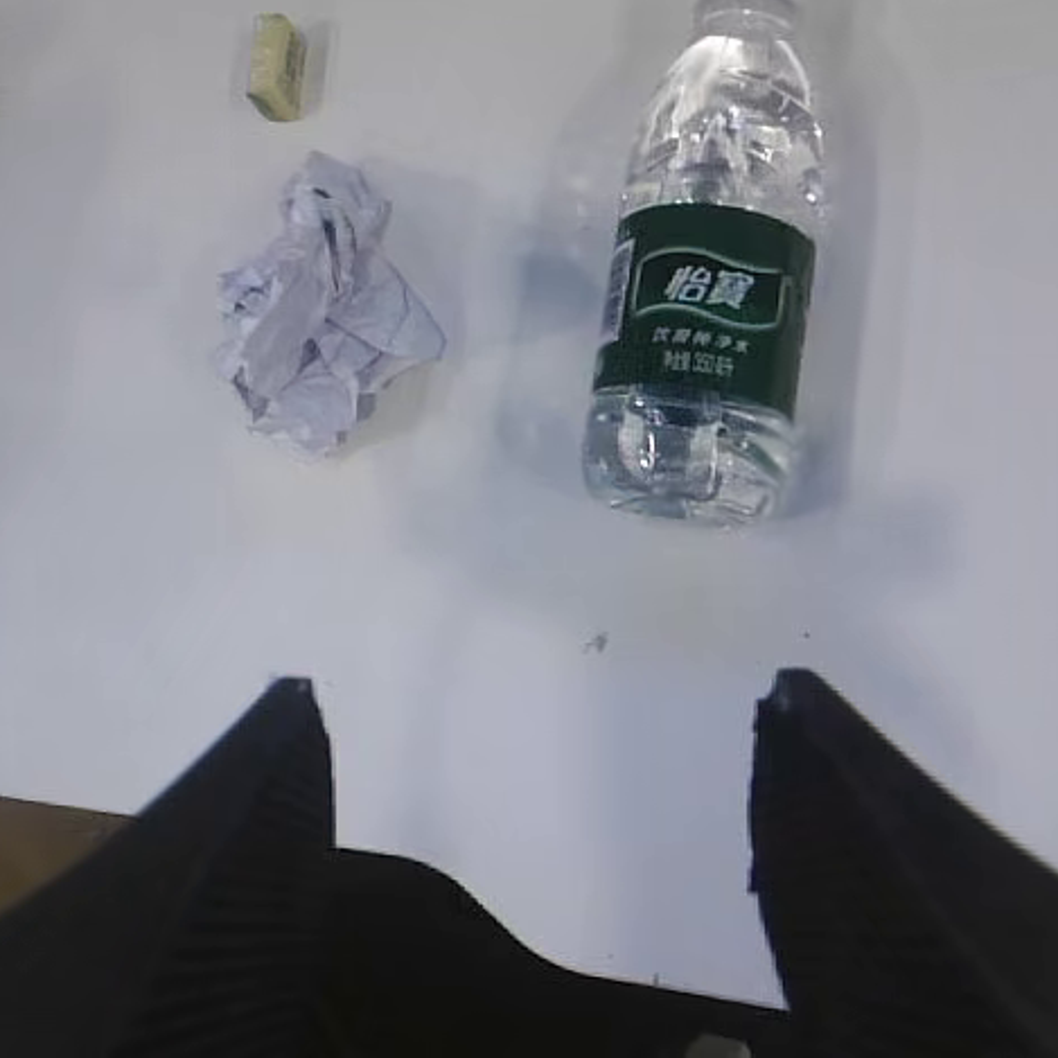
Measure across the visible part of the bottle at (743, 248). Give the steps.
Real size ~ 5.7 cm
Endpoints: (618, 230), (812, 259)
Apparent size = sqrt((812 - 618)**2 + (259 - 230)**2) = 196 px
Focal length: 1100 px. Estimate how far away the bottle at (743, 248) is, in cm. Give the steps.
Depth = focal length * real size / apparent size = 1100 * 5.7 / 196 = 32.0 cm
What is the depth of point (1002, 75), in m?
0.354
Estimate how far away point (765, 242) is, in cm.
31.1
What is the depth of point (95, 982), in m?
0.067
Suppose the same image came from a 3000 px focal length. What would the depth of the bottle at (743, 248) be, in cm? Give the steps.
Depth = focal length * real size / apparent size = 3000 * 5.7 / 196 = 87.2 cm
